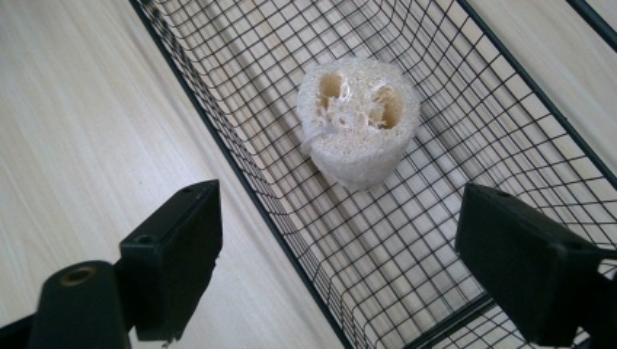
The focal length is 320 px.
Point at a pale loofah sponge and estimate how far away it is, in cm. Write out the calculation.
Position in the image: (358, 103)
Edges: (303, 124), (416, 124)
Apparent span = 416 - 303 = 113 px
Real span ≈ 5.5 cm
Depth = focal length × real span / apparent span = 320 × 5.5 / 113 = 15.6 cm
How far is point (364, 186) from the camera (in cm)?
20.2
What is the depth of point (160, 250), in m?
0.06
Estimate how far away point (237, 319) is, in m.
0.23
